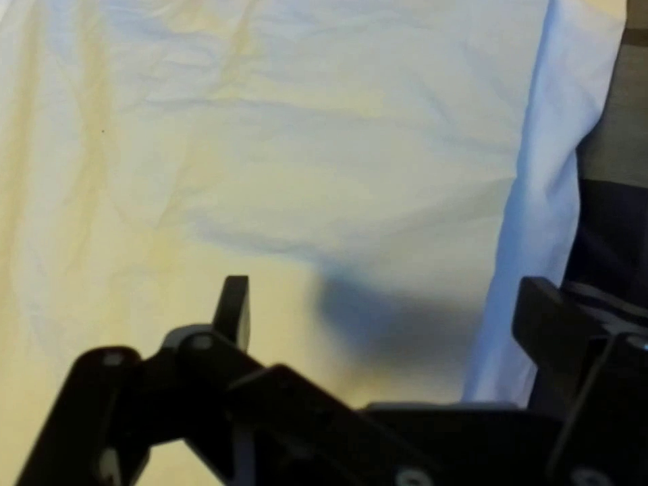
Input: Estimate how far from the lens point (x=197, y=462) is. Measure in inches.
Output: The camera is 8.2 inches from point (x=197, y=462).
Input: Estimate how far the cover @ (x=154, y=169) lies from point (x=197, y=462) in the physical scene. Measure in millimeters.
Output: Best guess: 143 millimeters.
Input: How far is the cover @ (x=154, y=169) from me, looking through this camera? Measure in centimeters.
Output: Looks like 25.1 centimeters.
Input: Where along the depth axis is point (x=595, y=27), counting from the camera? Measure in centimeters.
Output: The depth is 28.4 centimeters.
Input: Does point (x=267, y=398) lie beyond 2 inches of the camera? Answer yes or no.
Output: Yes
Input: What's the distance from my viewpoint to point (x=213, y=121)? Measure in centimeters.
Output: Roughly 25.4 centimeters.
